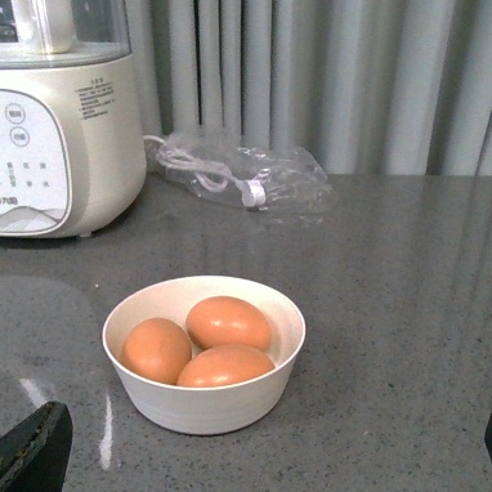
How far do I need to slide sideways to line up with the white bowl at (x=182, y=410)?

To line the gripper up with the white bowl at (x=182, y=410), it needs to move 3.2 centimeters to the left.

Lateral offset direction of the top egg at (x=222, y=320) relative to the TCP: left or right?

In the photo, the top egg at (x=222, y=320) is found to the left of the gripper.

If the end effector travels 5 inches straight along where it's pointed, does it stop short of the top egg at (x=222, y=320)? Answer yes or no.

yes

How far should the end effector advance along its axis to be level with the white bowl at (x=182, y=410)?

The along-axis distance from the fingertips to the white bowl at (x=182, y=410) works out to 12.8 centimeters.

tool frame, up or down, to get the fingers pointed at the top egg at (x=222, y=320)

To aim directly at the top egg at (x=222, y=320), the end effector must shift, in its own frame, down.

